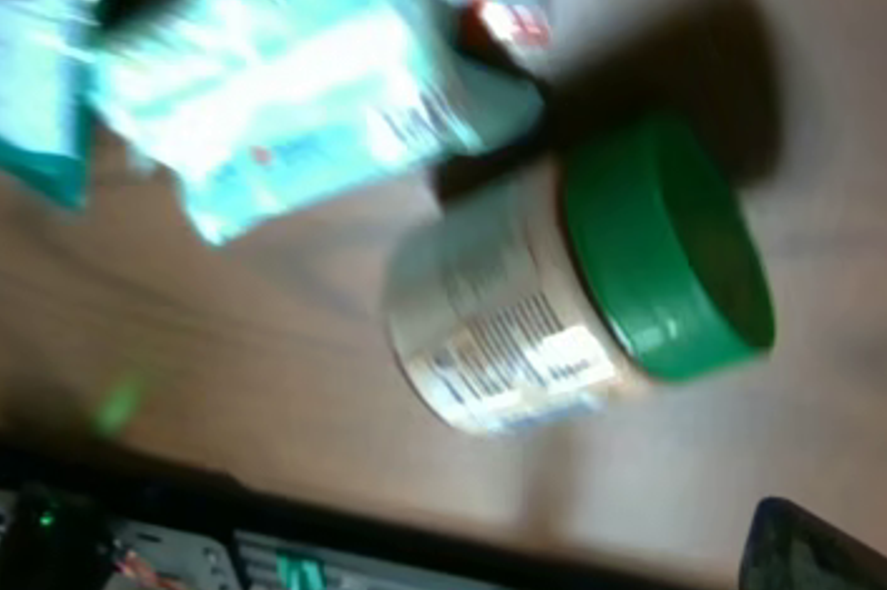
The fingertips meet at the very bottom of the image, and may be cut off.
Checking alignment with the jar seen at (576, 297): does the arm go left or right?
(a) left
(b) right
b
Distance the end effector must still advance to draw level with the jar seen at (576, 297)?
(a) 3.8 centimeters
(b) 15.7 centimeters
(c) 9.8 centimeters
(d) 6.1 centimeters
c
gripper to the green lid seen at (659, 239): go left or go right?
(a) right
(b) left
a
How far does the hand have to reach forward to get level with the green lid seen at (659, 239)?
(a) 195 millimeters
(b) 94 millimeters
b
